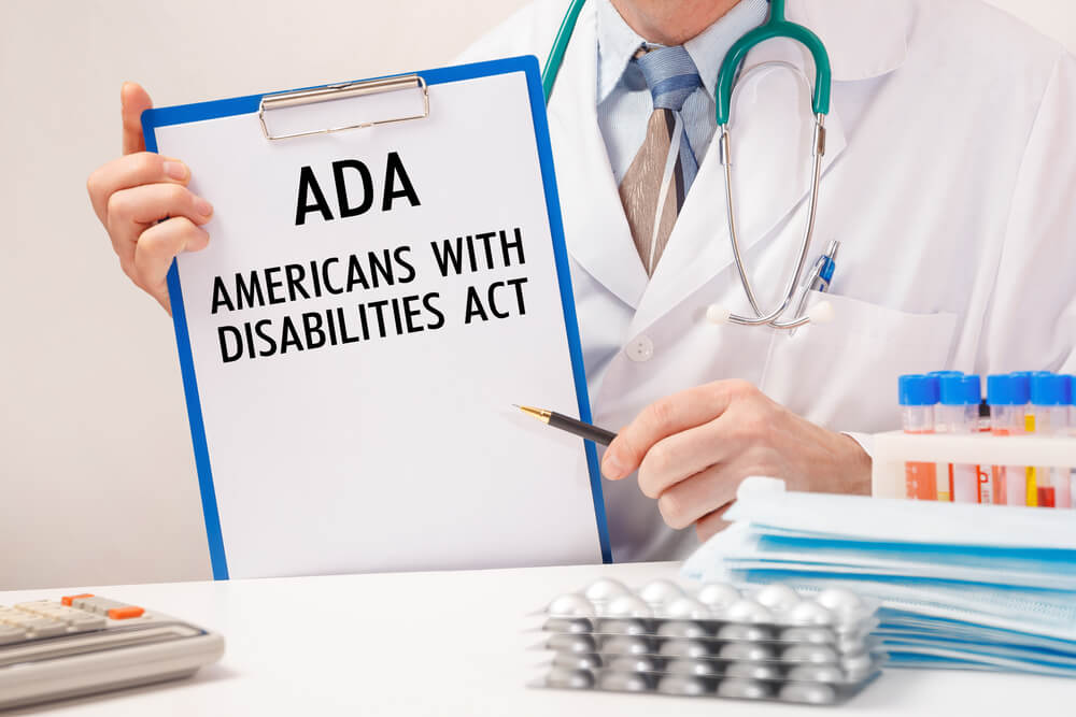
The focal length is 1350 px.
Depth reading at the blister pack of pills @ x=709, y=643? about 51.9 cm
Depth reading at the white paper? about 76.5 cm
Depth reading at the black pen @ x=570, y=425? about 74.6 cm
